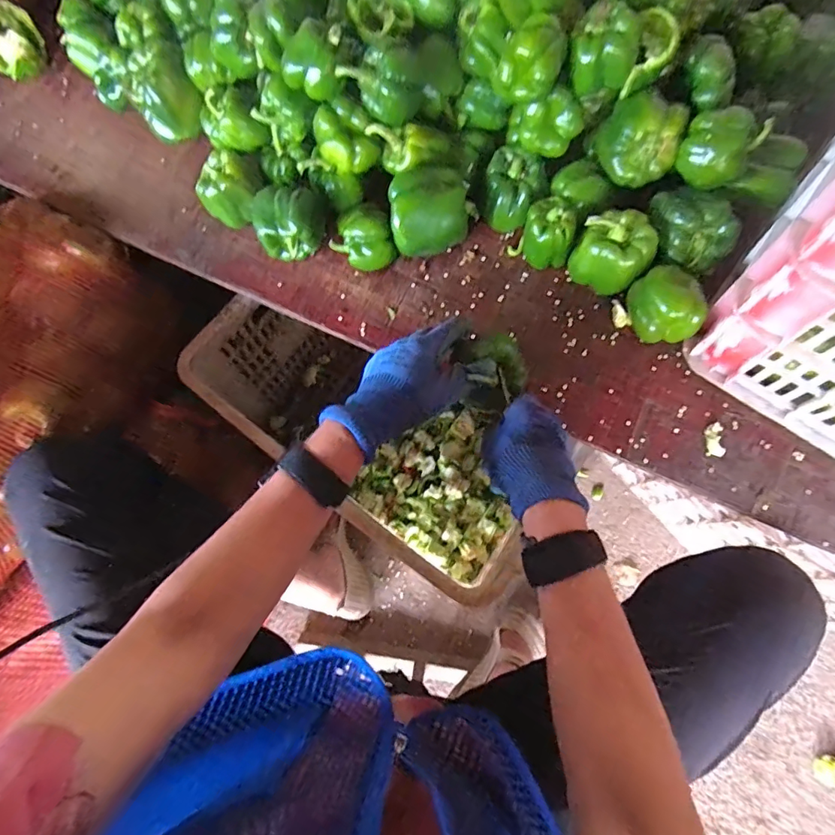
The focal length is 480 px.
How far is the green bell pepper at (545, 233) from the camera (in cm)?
54.5
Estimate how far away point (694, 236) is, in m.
0.482
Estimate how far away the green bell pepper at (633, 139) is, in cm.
50.9
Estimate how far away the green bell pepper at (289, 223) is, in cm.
58.6
